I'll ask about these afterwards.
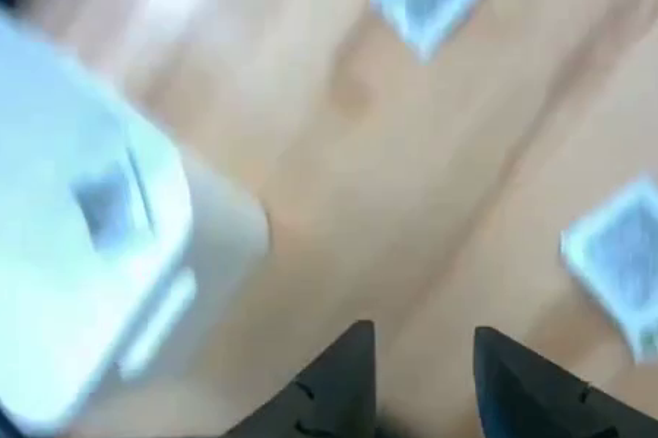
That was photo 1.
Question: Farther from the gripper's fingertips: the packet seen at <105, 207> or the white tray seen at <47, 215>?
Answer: The white tray

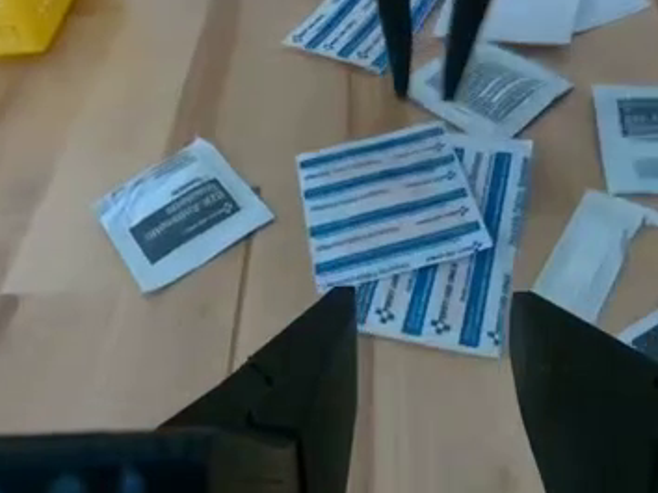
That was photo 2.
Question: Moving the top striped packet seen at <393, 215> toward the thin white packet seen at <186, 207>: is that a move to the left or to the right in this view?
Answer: Left

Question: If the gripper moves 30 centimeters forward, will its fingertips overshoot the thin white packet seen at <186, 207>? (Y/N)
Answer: Y

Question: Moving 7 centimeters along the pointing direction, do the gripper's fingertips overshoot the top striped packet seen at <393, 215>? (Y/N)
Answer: N

